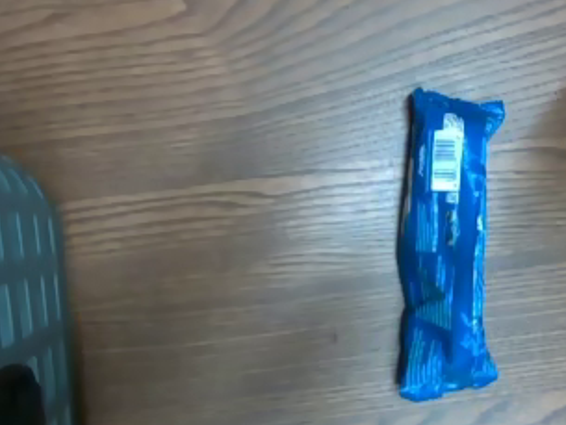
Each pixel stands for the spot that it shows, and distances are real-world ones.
[INFO] spatial distance pixel (236, 301) to pixel (370, 56): 181 mm
[INFO] nearer item, pixel (17, 381) vs pixel (370, 56): pixel (17, 381)
[INFO] pixel (565, 344) camera distance: 378 mm
[INFO] depth of pixel (177, 132): 396 mm
[INFO] real distance pixel (177, 132) to pixel (565, 344): 287 mm
[INFO] depth to pixel (308, 379): 389 mm
